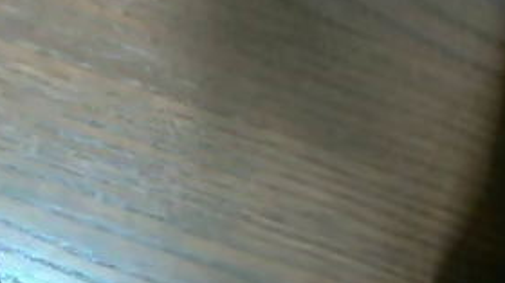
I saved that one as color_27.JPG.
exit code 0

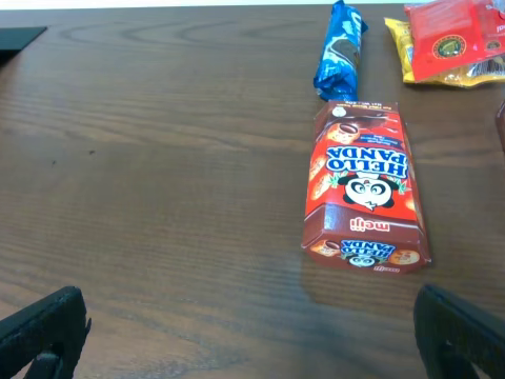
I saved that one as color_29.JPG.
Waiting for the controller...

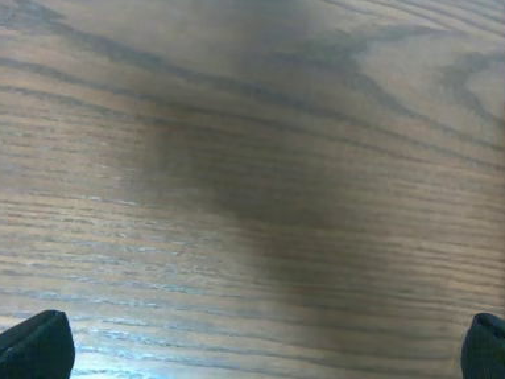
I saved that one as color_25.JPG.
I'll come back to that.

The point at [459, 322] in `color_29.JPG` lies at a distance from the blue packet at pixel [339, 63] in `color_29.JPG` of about 30.9 centimetres.
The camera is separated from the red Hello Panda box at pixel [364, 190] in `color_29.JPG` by 22.9 centimetres.
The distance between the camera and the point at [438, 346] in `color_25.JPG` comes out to 25.6 centimetres.
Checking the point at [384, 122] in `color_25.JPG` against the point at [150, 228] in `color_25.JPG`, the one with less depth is the point at [150, 228] in `color_25.JPG`.
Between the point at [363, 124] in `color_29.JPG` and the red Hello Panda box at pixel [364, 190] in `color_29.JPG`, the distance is 6.4 centimetres.
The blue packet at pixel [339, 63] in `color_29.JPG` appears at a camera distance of 34.1 centimetres.
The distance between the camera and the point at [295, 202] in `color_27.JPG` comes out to 23.9 centimetres.
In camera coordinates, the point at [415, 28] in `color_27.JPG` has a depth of 24.6 centimetres.
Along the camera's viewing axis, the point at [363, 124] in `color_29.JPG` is 26.7 centimetres out.
